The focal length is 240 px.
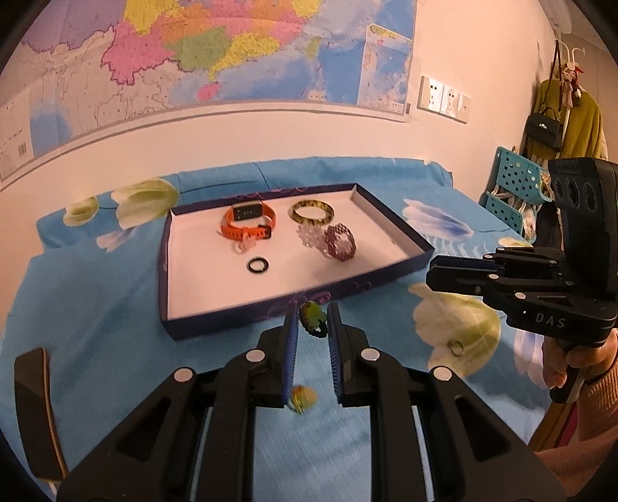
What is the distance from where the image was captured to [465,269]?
136mm

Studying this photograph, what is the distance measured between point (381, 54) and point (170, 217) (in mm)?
484

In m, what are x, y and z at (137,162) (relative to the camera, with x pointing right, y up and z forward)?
(-0.283, 0.142, 0.294)

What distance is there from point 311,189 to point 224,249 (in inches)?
6.53

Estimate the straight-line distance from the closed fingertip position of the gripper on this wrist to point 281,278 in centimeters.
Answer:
11.8

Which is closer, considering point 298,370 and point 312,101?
point 298,370

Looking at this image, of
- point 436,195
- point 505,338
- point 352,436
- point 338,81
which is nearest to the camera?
point 352,436

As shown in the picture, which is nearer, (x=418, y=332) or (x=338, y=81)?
(x=418, y=332)

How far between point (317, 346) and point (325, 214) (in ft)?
0.69

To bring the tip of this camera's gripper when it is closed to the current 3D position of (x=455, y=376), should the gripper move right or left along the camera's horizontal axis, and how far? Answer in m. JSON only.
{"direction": "right", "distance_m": 0.050}

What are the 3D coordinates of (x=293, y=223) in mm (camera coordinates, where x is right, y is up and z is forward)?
(-24, 36, 325)

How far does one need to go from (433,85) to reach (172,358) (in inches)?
27.28

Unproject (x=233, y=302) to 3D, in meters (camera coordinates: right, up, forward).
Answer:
(-0.073, -0.051, 0.214)

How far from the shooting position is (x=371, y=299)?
23.4 cm

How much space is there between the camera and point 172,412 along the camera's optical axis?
48 millimetres

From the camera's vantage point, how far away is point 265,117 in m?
0.35

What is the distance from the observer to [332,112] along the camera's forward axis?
395mm

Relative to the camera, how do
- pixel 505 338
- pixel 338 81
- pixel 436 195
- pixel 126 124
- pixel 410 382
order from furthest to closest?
pixel 436 195, pixel 338 81, pixel 126 124, pixel 505 338, pixel 410 382

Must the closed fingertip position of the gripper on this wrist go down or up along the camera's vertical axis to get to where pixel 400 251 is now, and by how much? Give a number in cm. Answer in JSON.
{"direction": "up", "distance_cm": 3.2}

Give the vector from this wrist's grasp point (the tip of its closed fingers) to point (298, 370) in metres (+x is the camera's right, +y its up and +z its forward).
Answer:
(-0.009, -0.060, 0.039)

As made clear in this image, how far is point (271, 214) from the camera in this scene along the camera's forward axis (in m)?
0.32

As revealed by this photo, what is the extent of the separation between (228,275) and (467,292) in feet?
0.72

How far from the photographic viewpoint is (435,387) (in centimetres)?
6.0

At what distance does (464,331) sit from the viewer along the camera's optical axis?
204 millimetres

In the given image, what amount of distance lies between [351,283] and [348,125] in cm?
34.8

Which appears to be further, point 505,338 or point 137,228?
point 137,228

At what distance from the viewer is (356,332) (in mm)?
95
